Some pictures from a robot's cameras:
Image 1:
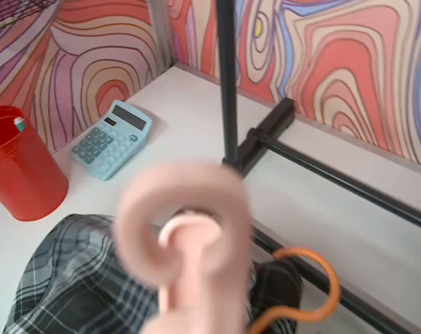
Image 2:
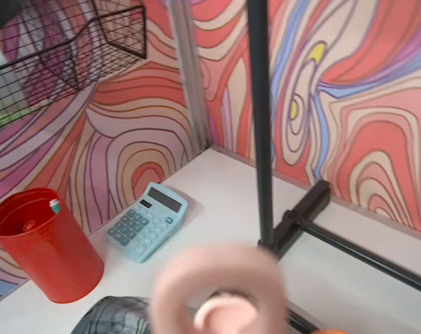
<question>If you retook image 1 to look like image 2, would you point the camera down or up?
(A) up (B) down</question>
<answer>(A)</answer>
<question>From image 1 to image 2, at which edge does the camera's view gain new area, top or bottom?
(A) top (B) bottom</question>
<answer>(A)</answer>
